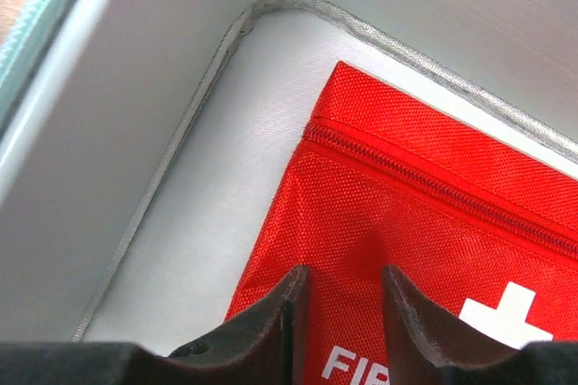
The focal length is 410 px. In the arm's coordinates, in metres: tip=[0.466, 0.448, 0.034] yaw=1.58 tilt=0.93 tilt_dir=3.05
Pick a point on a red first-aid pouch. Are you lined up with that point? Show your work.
Red first-aid pouch: at (507, 225)
Where the gripper would land if lowered vertically: (345, 272)
Error right in the picture ≈ 0.060 m
Error up in the picture ≈ 0.017 m
Picture right, in the arm's axes = (cos(yaw), sin(yaw)) = (cos(1.58), sin(1.58)) = (-0.009, 1.000)
Picture up, in the arm's axes = (-sin(yaw), cos(yaw)) = (-1.000, -0.009)
Move = error right × picture right + error up × picture up = 0.060 × (-0.009, 1.000) + 0.017 × (-1.000, -0.009) = (-0.018, 0.060) m
Target = tip + move = (0.466, 0.448) + (-0.018, 0.060) = (0.448, 0.508) m
Length of the move = √((-0.018)² + 0.060²) = 0.063 m
Lined up (within 0.02 m)? 0.063 ≥ 0.02, so no
